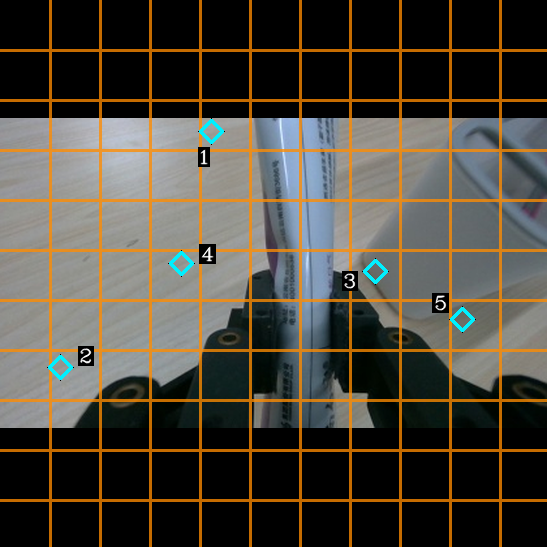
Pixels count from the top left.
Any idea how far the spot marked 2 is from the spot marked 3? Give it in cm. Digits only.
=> 22
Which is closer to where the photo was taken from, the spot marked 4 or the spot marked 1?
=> spot marked 4
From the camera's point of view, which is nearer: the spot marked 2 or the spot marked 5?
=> spot marked 2
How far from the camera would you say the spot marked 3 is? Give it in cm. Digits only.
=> 21
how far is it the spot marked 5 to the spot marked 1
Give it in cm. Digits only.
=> 27
